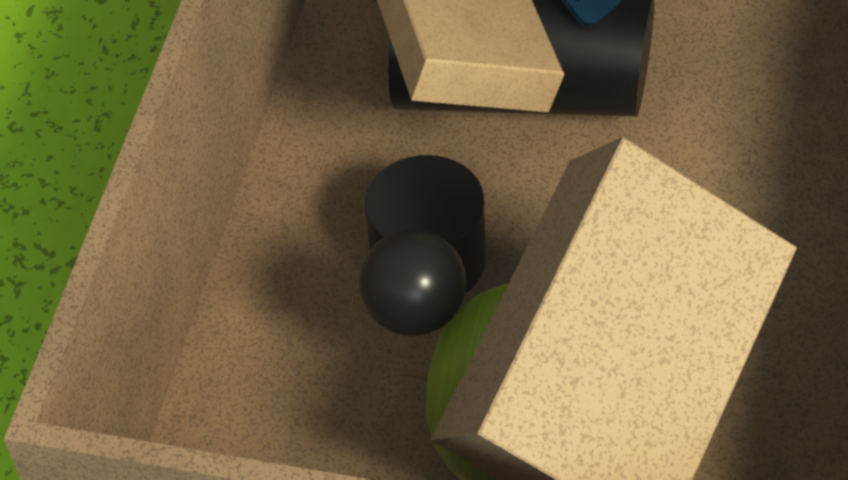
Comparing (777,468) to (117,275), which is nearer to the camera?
(117,275)

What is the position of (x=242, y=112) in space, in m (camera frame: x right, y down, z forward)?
(-0.078, -0.055, 0.822)

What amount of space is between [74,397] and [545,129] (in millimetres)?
275

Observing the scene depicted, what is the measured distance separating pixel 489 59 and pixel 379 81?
0.473 ft

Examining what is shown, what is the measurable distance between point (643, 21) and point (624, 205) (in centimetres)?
17.8

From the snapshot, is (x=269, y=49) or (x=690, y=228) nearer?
(x=690, y=228)

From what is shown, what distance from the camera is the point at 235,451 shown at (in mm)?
754

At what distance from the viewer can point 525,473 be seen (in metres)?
0.633

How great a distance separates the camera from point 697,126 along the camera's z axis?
84.5 centimetres

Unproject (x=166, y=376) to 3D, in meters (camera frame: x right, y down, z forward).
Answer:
(-0.103, 0.055, 0.768)

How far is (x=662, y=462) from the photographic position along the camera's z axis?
2.076ft

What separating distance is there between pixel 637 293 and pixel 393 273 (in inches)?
3.92

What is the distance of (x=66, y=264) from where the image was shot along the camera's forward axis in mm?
817

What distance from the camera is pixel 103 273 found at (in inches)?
26.50

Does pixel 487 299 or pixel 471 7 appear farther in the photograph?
pixel 471 7

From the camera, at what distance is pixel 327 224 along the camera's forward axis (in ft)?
2.692

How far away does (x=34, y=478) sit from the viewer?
0.642m

